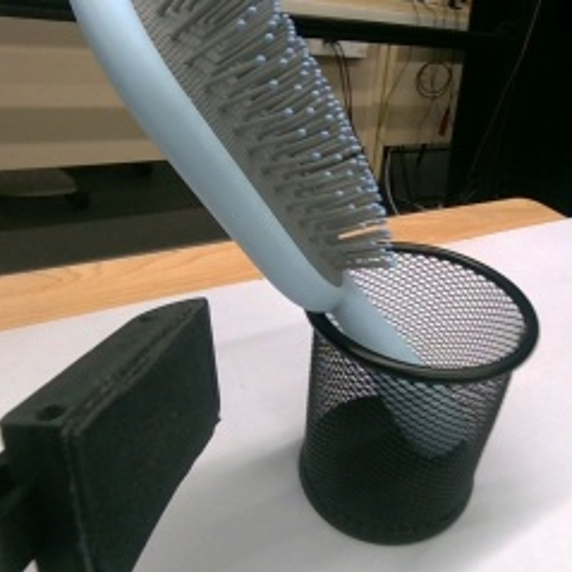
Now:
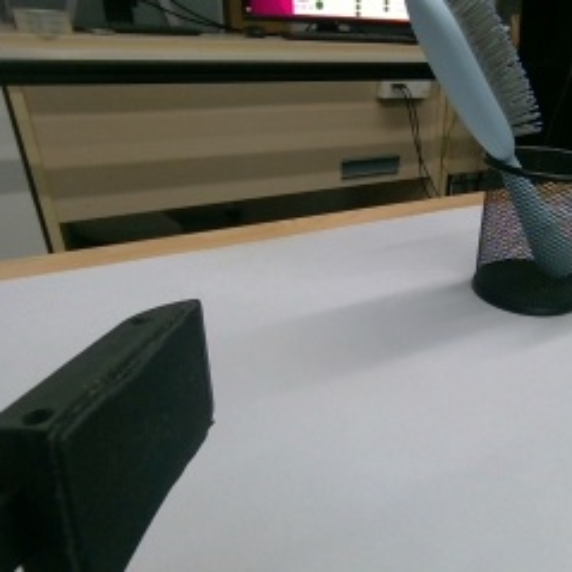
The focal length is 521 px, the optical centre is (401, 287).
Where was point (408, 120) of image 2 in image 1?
[339, 82]
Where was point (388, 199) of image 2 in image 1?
hidden
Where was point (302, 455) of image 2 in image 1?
out of view
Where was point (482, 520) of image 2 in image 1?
out of view
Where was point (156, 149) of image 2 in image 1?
[19, 94]
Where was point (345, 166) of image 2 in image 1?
hidden
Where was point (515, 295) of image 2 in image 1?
[355, 511]
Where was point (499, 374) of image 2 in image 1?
out of view
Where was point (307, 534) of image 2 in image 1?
out of view
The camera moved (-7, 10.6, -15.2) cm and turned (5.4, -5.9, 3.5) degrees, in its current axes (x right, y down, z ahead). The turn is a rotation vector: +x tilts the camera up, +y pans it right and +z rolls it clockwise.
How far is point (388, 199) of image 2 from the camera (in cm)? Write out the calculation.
In image 1: hidden, so can't triangulate
Depth ≈ 204.6 cm
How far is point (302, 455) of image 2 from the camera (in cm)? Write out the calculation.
In image 1: out of view, so can't triangulate
Depth ≈ 23.3 cm
